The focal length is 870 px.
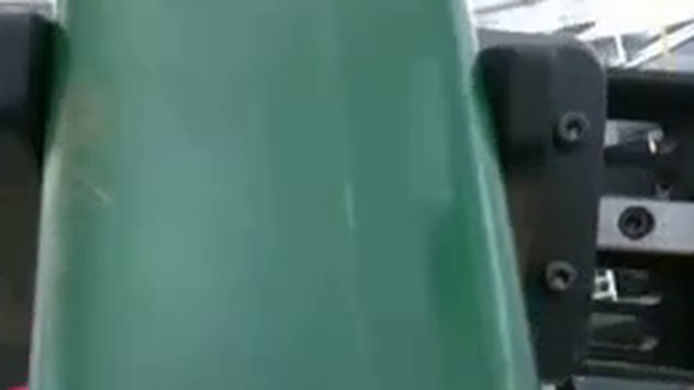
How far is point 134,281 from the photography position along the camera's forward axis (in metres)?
0.08

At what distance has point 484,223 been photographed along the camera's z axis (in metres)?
0.09

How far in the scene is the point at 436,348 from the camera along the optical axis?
0.08 m

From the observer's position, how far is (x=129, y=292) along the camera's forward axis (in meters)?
0.08

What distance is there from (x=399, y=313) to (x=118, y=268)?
0.085 ft

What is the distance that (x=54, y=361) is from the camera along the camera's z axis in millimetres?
73

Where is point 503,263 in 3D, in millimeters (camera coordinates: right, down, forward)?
(14, 6, 84)

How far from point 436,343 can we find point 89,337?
0.03m

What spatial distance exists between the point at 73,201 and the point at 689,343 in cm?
13.3

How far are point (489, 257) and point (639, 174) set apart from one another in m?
0.10

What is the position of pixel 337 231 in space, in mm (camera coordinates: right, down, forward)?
(-1, 3, 82)

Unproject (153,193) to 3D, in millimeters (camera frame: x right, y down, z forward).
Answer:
(-19, 0, 81)

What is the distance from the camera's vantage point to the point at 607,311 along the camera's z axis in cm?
17.5

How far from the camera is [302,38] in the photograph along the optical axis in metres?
0.09

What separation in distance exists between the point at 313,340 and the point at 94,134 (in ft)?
0.10

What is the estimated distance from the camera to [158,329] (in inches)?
2.97

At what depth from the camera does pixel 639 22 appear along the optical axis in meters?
5.19

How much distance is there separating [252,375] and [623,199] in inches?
4.42
